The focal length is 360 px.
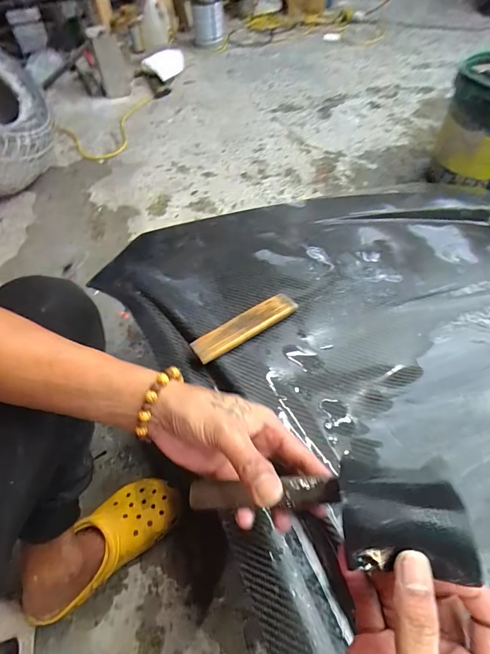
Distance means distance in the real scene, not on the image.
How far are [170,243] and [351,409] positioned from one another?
0.400 meters

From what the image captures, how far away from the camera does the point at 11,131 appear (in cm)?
104.0

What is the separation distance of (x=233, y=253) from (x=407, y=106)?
1.496m

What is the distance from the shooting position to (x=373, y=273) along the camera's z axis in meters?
0.539

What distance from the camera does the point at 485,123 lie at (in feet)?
3.229

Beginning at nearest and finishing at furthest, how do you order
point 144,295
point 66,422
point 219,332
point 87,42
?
point 66,422
point 219,332
point 144,295
point 87,42

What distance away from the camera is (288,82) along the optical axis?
175.9 cm

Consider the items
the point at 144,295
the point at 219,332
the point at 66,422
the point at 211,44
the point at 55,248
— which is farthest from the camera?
the point at 211,44

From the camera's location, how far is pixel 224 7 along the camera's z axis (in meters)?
2.123

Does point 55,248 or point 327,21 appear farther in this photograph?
point 327,21

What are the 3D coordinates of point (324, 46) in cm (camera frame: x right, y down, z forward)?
(45.3, -160.3, 206.7)

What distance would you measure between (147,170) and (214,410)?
123.8 centimetres

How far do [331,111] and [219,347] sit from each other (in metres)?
1.497

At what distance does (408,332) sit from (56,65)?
2.106m

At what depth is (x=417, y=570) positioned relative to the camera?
192 millimetres

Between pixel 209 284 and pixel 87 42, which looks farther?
pixel 87 42

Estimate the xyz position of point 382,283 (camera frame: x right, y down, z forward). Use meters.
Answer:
(0.199, -0.063, 0.526)

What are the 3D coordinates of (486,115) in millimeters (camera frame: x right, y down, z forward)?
(647, -567, 972)

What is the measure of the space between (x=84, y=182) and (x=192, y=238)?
845 millimetres

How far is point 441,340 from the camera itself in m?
0.458

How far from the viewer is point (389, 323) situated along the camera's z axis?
479 millimetres

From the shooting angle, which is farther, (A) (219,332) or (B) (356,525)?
(A) (219,332)

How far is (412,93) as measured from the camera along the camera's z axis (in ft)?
5.303
